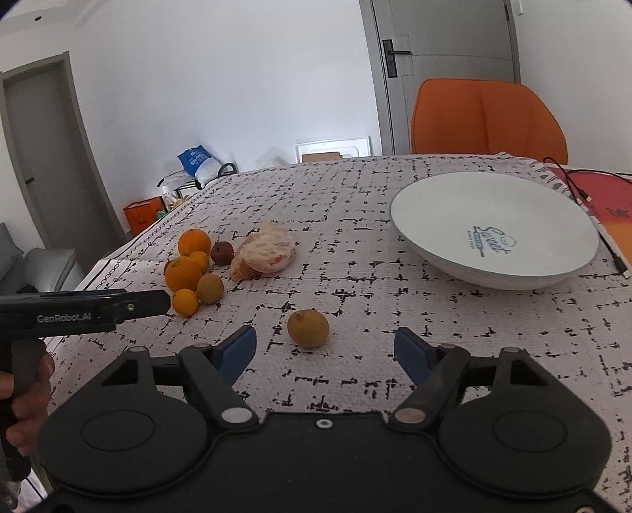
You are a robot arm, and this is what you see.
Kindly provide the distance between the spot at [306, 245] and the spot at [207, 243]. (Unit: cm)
11.9 cm
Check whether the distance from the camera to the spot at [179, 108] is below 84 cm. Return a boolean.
False
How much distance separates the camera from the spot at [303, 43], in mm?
1392 mm
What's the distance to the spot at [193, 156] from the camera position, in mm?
1810 mm
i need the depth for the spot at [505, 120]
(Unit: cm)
65.4 cm
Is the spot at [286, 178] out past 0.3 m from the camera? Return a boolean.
True
